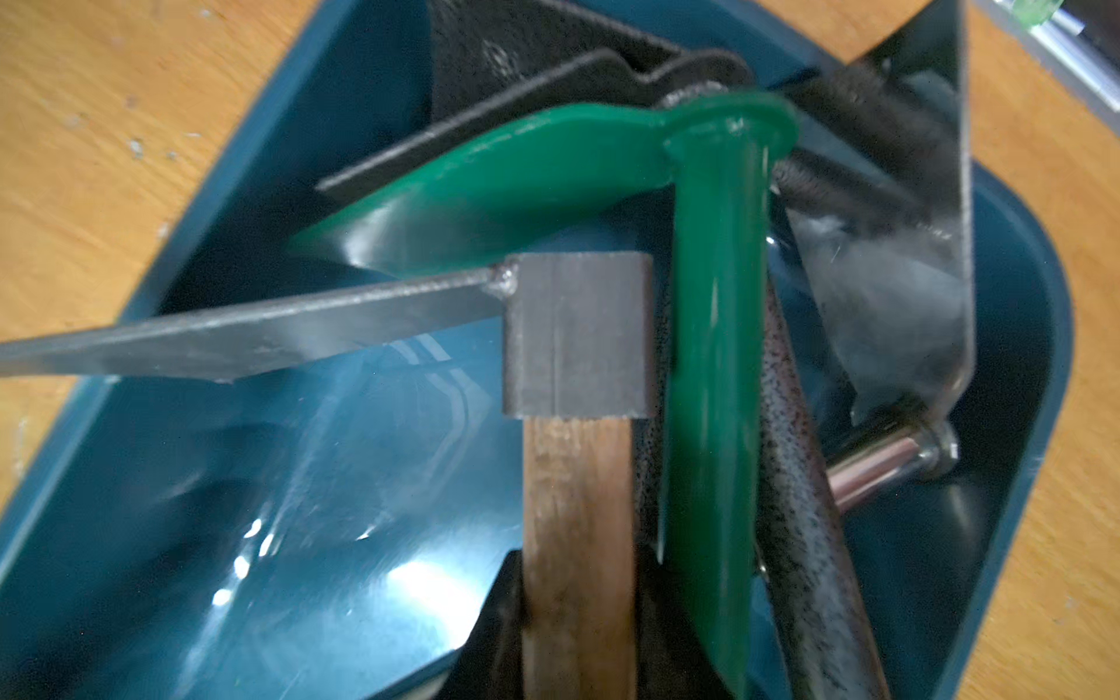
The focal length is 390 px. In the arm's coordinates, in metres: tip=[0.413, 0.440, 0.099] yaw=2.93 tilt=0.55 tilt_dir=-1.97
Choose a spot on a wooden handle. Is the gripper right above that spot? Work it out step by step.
Wooden handle: pixel (577, 567)
Spot straight below the gripper: (568, 570)
Error right in the picture ≈ -0.003 m
Error up in the picture ≈ 0.013 m
Picture right, in the arm's axes = (cos(yaw), sin(yaw)) = (cos(2.93), sin(2.93)) = (-0.978, 0.210)
Picture up, in the arm's axes = (-sin(yaw), cos(yaw)) = (-0.210, -0.978)
Move = error right × picture right + error up × picture up = -0.003 × (-0.978, 0.210) + 0.013 × (-0.210, -0.978) = (0.000, -0.013) m
New position = tip + move = (0.413, 0.440) + (0.000, -0.013) = (0.413, 0.427) m
Distance to move = √(0.000² + (-0.013)²) = 0.013 m
Lined up (within 0.02 m)? 0.013 < 0.02, so yes
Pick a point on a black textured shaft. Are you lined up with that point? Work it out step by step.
Black textured shaft: pixel (834, 667)
Spot straight below the gripper: (568, 570)
Error right in the picture ≈ 0.058 m
Error up in the picture ≈ -0.016 m
Picture right, in the arm's axes = (cos(yaw), sin(yaw)) = (cos(2.93), sin(2.93)) = (-0.978, 0.210)
Picture up, in the arm's axes = (-sin(yaw), cos(yaw)) = (-0.210, -0.978)
Move = error right × picture right + error up × picture up = 0.058 × (-0.978, 0.210) + (-0.016) × (-0.210, -0.978) = (-0.053, 0.028) m
New position = tip + move = (0.413, 0.440) + (-0.053, 0.028) = (0.360, 0.468) m
Distance to move = √((-0.053)² + 0.028²) = 0.060 m
Lined up (within 0.02 m)? 0.060 ≥ 0.02, so no
